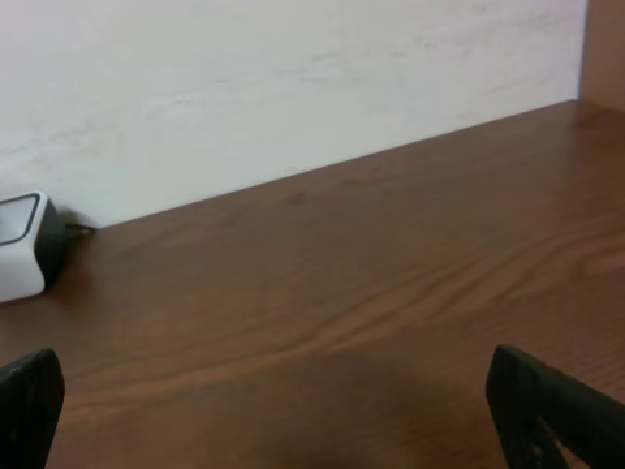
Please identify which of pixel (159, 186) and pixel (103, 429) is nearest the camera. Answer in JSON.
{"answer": "pixel (103, 429)"}
